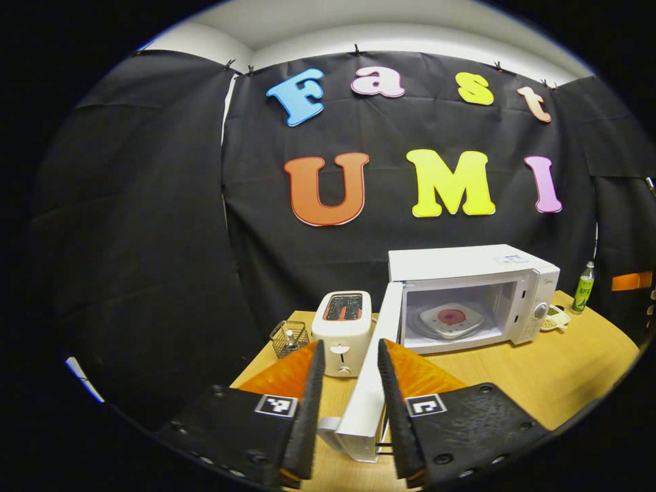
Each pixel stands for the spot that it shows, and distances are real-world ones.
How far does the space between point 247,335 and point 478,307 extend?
843 mm

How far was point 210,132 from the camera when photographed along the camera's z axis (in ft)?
2.124

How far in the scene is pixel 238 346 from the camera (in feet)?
2.470

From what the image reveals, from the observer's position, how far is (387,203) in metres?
0.693

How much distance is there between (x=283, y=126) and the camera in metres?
0.705

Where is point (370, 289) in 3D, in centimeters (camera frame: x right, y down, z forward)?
(14.3, 17.1, 73.2)

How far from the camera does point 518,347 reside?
0.318 metres

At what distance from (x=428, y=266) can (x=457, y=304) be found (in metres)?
0.220

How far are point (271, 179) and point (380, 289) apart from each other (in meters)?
0.586

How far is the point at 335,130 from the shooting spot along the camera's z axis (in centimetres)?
68.5

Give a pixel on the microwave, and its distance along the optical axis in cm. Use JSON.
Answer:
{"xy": [468, 264], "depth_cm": 38.9}

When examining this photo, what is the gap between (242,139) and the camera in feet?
2.381

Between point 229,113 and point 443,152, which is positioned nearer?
point 443,152

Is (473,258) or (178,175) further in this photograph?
(178,175)

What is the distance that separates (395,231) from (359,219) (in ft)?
0.424

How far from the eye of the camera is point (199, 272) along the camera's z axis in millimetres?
667

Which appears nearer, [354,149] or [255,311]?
[354,149]

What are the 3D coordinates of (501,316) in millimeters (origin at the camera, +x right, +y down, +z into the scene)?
(396, 187, 362)
